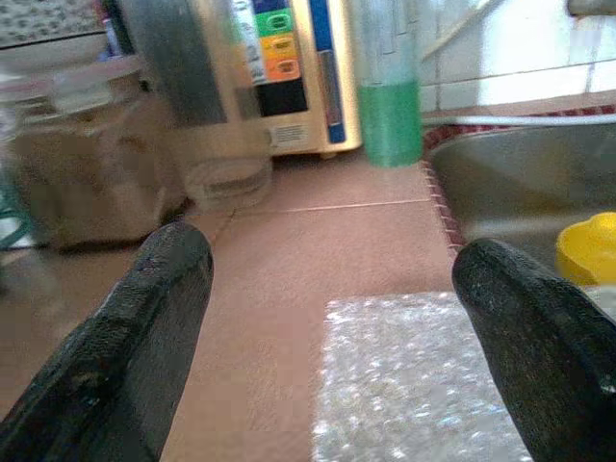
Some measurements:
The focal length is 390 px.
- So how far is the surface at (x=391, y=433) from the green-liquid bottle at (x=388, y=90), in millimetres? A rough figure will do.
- They're about 296 mm apart.
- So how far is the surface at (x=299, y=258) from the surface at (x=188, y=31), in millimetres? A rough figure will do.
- They're about 214 mm apart.
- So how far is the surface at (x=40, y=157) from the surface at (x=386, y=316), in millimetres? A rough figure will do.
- They're about 275 mm apart.
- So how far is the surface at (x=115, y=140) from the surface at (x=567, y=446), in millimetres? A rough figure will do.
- They're about 313 mm apart.
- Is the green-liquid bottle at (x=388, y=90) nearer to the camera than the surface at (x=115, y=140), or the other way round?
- Going with the surface at (x=115, y=140).
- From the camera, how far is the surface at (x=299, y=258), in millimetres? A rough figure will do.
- Depth: 280 mm.
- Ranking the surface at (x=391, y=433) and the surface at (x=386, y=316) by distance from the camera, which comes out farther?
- I think the surface at (x=386, y=316).
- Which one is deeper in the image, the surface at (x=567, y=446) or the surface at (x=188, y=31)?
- Looks like the surface at (x=188, y=31).
